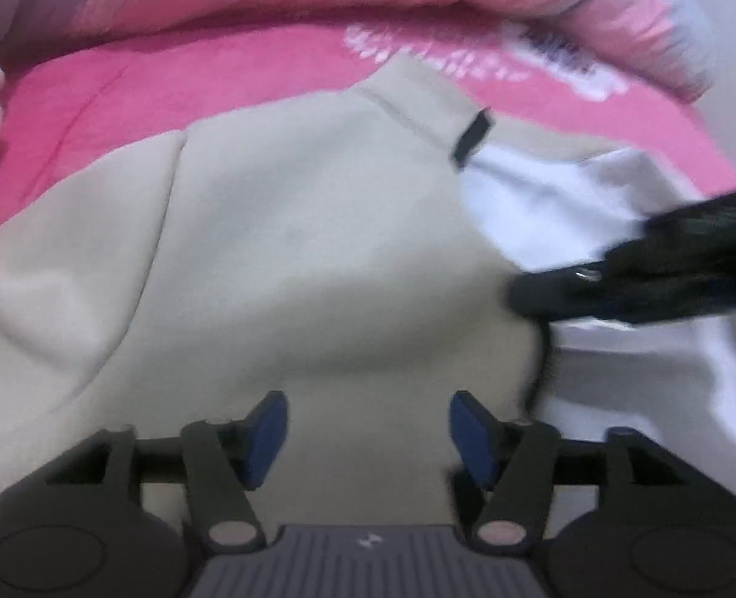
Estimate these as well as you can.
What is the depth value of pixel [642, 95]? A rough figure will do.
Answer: Approximately 52 centimeters.
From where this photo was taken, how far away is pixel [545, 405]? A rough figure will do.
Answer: Approximately 20 centimeters.
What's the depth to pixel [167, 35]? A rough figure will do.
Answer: Approximately 33 centimeters.
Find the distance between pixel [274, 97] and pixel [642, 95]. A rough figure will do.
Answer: Approximately 53 centimeters.
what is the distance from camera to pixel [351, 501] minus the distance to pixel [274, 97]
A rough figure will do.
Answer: Approximately -14 centimeters.
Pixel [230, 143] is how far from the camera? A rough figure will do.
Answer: Approximately 22 centimeters.
